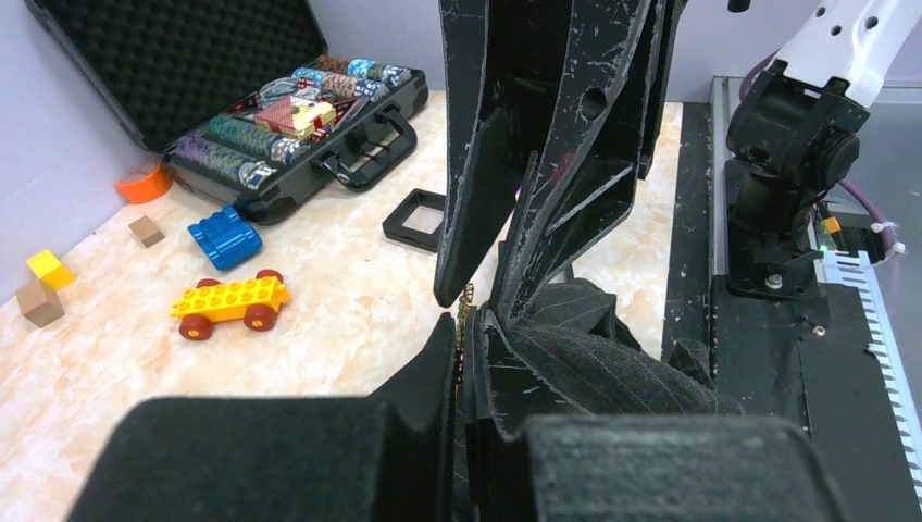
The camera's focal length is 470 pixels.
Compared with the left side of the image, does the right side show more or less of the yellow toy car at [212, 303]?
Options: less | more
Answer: less
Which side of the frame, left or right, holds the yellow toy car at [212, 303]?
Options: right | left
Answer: left
